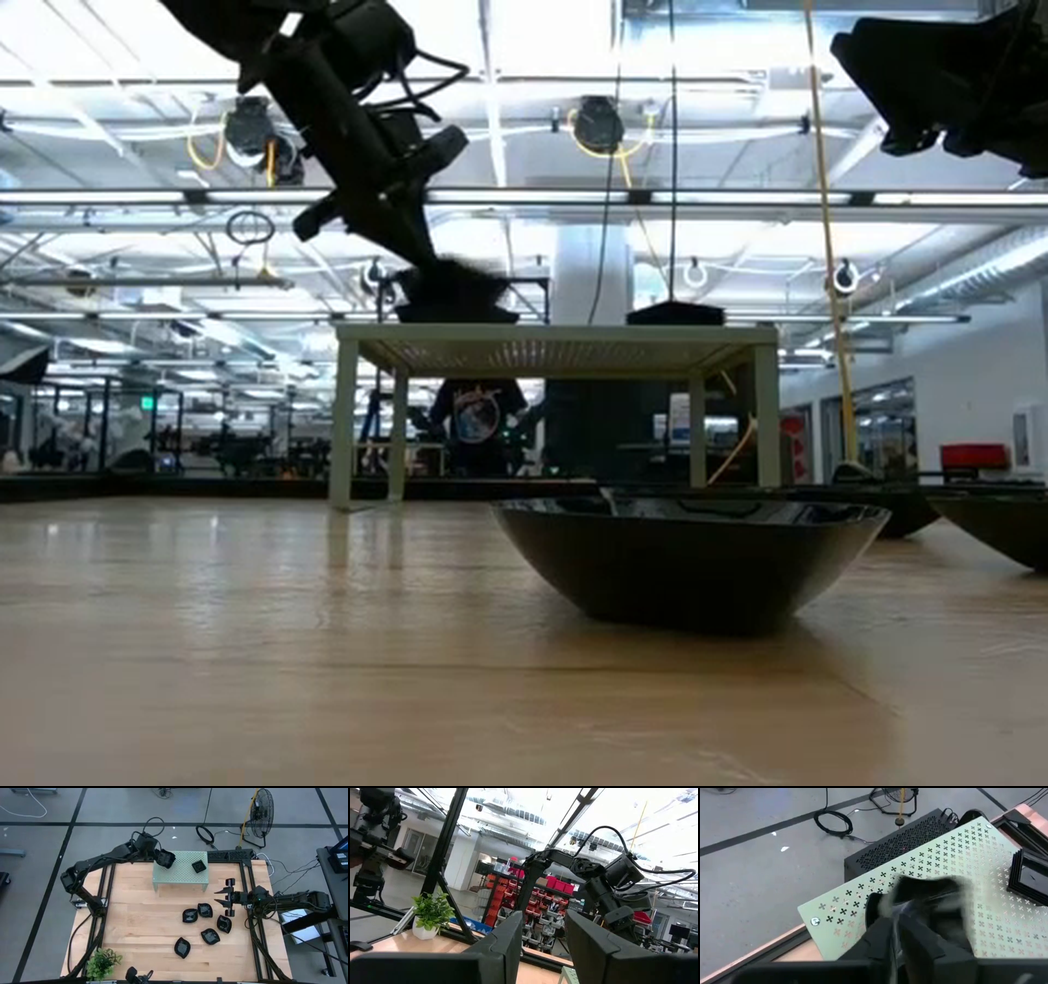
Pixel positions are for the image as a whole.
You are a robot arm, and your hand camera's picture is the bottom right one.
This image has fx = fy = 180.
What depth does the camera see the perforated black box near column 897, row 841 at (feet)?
2.6 feet
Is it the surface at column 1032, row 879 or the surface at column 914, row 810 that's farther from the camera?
The surface at column 914, row 810
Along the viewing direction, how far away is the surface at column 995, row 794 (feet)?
6.4 feet
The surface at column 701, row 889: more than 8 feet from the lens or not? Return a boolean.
False
